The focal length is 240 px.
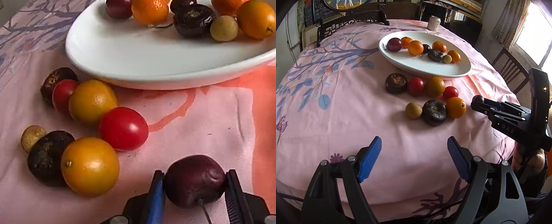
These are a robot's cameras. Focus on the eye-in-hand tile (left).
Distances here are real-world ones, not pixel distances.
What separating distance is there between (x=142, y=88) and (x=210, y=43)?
86 mm

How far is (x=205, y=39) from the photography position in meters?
0.207

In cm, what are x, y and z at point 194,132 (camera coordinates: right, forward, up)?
(3.8, 15.5, -1.4)

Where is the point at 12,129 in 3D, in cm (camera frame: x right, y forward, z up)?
(-13.4, 22.4, -1.7)

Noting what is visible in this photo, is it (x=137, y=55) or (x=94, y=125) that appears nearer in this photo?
(x=94, y=125)

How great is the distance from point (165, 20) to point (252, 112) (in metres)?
0.152

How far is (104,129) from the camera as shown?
0.499 feet

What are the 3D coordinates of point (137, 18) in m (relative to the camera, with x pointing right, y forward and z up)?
(-0.005, 0.242, 0.101)

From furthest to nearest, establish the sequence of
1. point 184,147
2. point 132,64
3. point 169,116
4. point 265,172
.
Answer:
point 132,64
point 169,116
point 184,147
point 265,172

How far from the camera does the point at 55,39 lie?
32.8 centimetres

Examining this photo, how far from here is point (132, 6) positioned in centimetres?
24.3

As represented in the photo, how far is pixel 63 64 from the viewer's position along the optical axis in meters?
0.269

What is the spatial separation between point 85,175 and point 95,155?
13 millimetres

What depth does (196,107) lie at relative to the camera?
0.553 ft

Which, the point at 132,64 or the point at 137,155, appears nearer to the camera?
the point at 137,155

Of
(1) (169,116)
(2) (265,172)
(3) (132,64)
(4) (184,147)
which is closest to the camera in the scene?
(2) (265,172)

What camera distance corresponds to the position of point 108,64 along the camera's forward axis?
0.221 m

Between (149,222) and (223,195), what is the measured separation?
0.194 feet

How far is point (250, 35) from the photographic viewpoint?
18.2cm

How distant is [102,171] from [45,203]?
2.51 inches

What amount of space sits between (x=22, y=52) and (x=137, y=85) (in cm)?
27.8

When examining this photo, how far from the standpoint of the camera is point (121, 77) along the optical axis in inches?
6.27

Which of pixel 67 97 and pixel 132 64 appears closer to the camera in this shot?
pixel 67 97
